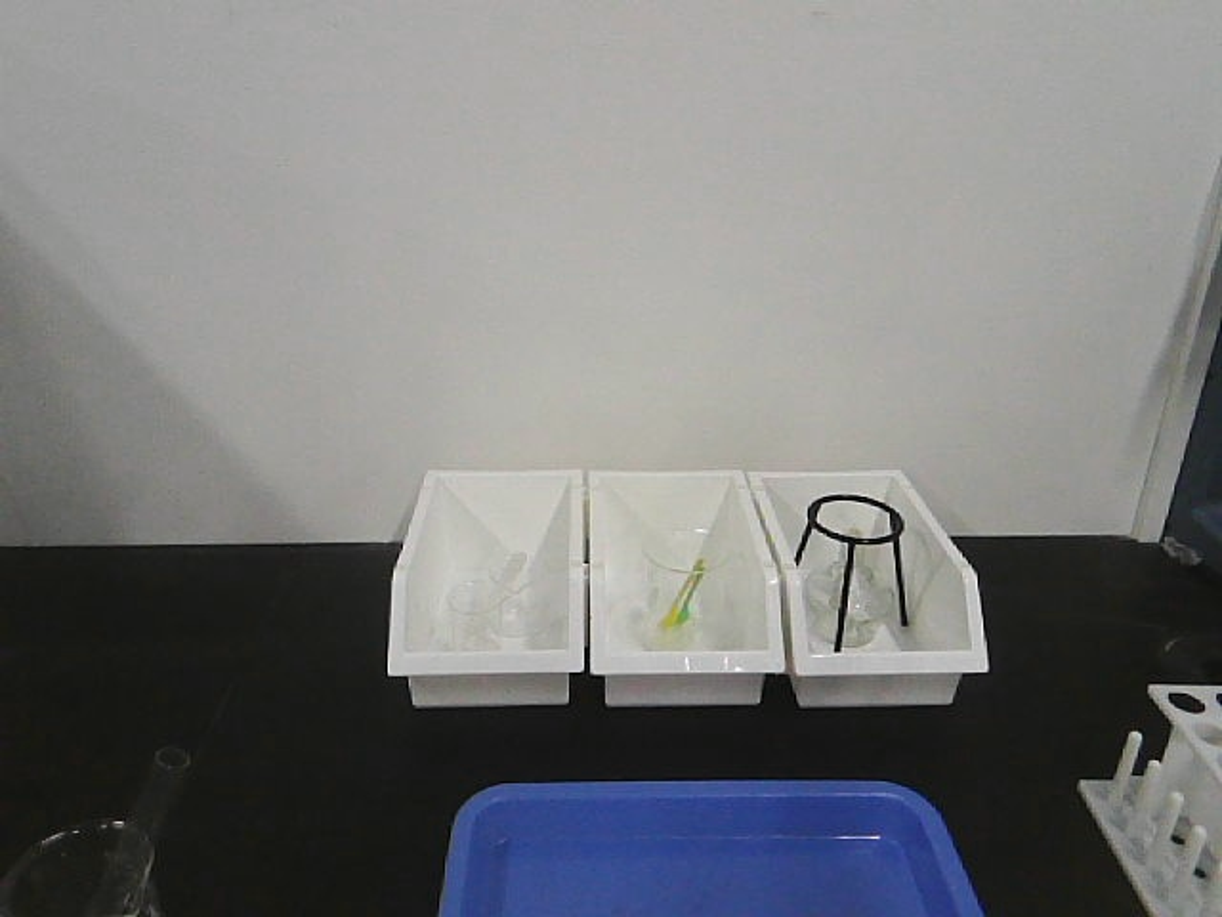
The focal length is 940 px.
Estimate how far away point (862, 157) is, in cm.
87.2
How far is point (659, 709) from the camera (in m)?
0.781
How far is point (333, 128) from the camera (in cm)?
85.3
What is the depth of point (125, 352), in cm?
92.8
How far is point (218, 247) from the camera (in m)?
0.895
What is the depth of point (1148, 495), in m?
1.000
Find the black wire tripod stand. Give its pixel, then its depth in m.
(814, 528), 0.927 m
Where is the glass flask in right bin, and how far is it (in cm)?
(869, 623), 86.4 cm
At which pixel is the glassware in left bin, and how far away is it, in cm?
(478, 614), 88.4 cm
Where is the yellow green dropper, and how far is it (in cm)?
(678, 616), 85.9 cm
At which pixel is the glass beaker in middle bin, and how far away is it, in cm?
(676, 570), 93.8 cm
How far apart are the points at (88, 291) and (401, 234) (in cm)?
30.8
